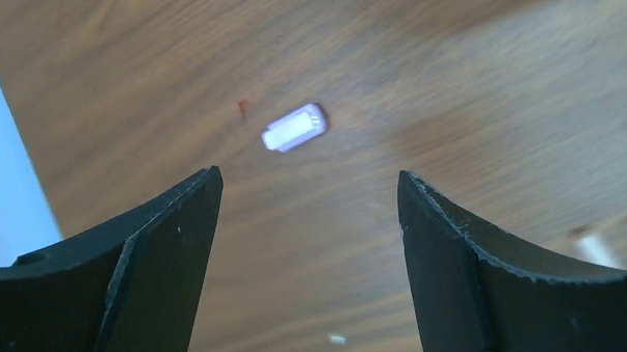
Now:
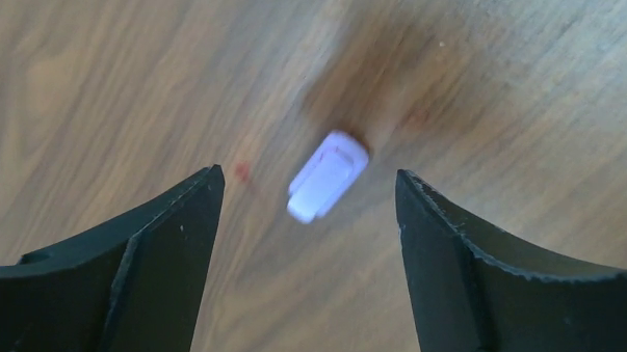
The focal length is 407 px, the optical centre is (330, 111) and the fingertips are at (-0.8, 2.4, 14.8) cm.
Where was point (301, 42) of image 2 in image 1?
[319, 42]
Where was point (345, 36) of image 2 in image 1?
[346, 51]
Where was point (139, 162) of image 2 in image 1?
[178, 70]
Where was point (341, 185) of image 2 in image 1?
[301, 136]
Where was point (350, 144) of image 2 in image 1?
[319, 115]
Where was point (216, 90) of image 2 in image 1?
[253, 47]
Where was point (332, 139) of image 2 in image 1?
[309, 107]
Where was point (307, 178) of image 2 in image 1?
[282, 124]
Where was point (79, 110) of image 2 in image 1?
[156, 18]
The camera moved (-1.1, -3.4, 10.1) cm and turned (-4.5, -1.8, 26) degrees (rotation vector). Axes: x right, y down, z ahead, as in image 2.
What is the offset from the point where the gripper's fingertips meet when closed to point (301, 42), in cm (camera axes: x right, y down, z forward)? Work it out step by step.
In image 1: (319, 42)
Lens distortion: small
With the camera's turn undone = (319, 42) rotated by (4.5, 1.8, -26) degrees = (295, 19)
Parallax in y = 19 - 42 = -23 px
Pixels from centre = 19 - 111 = -92 px
Depth = (focal length * move down - pixels from centre * move ahead) / parallax = (407 * (-3.4) - (-92) * 10.1) / (-23) = (-1383.8 - (-929.2)) / (-23) = -454.6 / (-23) = 19.8 cm
Right of the camera = (x - centre x) * depth / focal length = (301 - 330) * 19.8 / 407 = -1.4 cm
Down from the camera = (y - centre y) * depth / focal length = (42 - 111) * 19.8 / 407 = -3.4 cm
From the fingertips = (right, down, depth) - fingertips = (-1.4, -3.4, 19.8) - (-0.8, 2.4, 14.8) = (-0.6, -5.8, 5.0) cm
Between the fingers? no
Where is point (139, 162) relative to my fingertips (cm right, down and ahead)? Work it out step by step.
In image 1: (178, 70)
Lens distortion: small
With the camera's turn undone = (178, 70) rotated by (4.5, 1.8, -26) degrees = (182, 107)
Parallax in y = 107 - 162 = -55 px
Pixels from centre = 107 - 111 = -4 px
Depth = (focal length * move down - pixels from centre * move ahead) / parallax = (407 * (-3.4) - (-4) * 10.1) / (-55) = (-1383.8 - (-40.4)) / (-55) = -1343.4 / (-55) = 24.4 cm
Right of the camera = (x - centre x) * depth / focal length = (139 - 330) * 24.4 / 407 = -11.5 cm
Down from the camera = (y - centre y) * depth / focal length = (162 - 111) * 24.4 / 407 = 3.1 cm
From the fingertips = (right, down, depth) - fingertips = (-11.5, 3.1, 24.4) - (-0.8, 2.4, 14.8) = (-10.7, 0.7, 9.6) cm
Between the fingers? no
